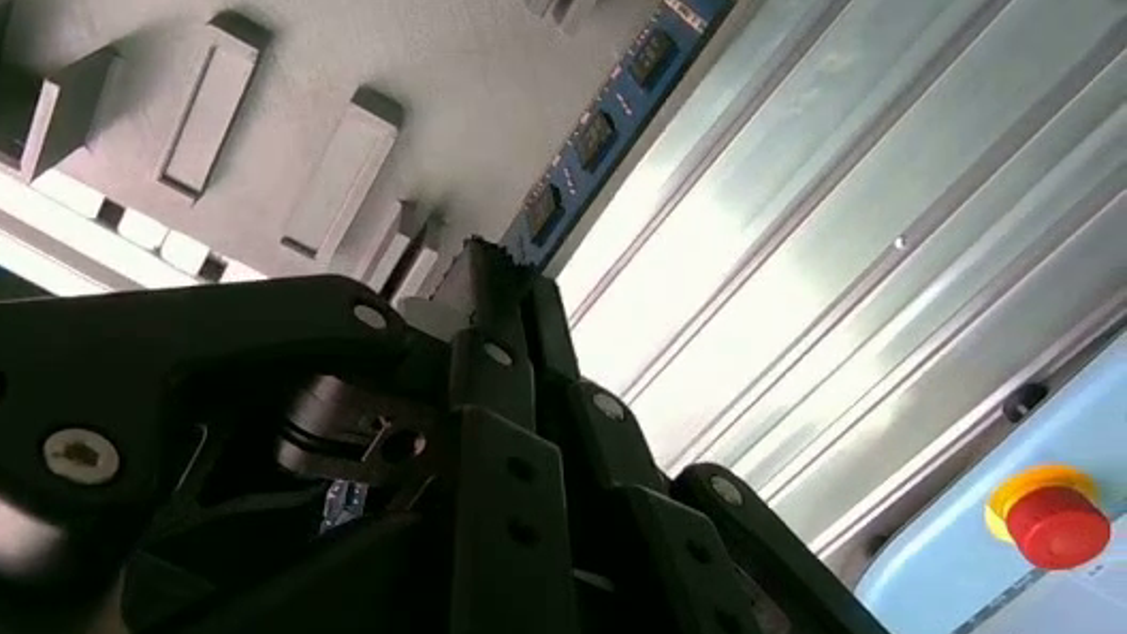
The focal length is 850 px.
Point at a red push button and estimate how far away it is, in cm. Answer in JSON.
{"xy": [1057, 530], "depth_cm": 29.0}
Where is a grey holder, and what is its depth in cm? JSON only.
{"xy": [1, 124], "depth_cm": 25.4}
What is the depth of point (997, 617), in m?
0.342
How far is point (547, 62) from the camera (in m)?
0.259
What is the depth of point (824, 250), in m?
0.294
